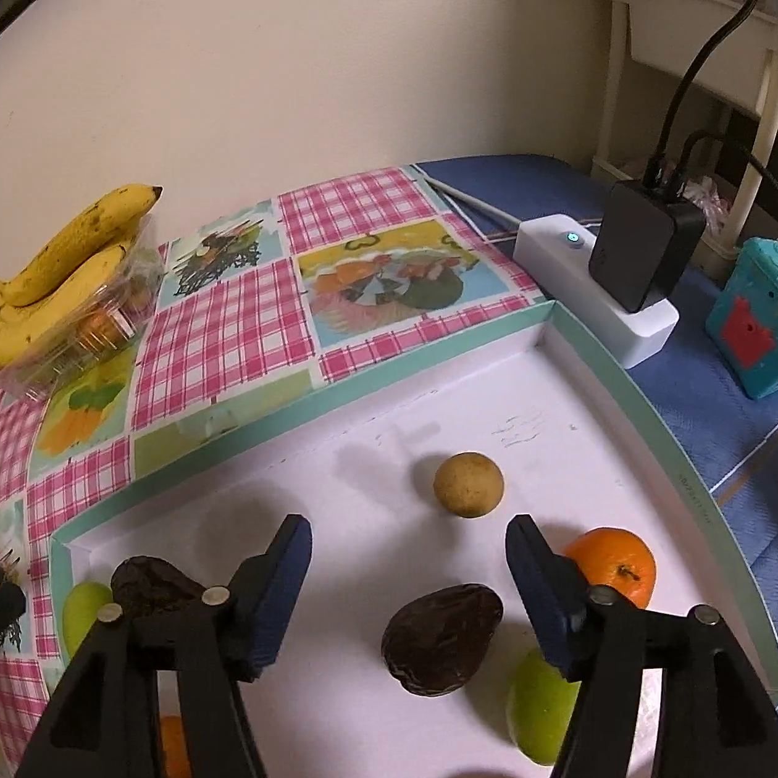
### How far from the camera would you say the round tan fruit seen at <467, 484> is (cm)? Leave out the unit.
13.6

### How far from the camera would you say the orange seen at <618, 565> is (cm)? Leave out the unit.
10.5

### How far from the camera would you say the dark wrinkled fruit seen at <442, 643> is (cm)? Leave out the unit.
10.3

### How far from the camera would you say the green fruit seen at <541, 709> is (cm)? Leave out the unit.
8.6

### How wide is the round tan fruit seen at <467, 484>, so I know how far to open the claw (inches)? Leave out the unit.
1.0

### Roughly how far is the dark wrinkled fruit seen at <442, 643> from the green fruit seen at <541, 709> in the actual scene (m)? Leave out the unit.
0.040

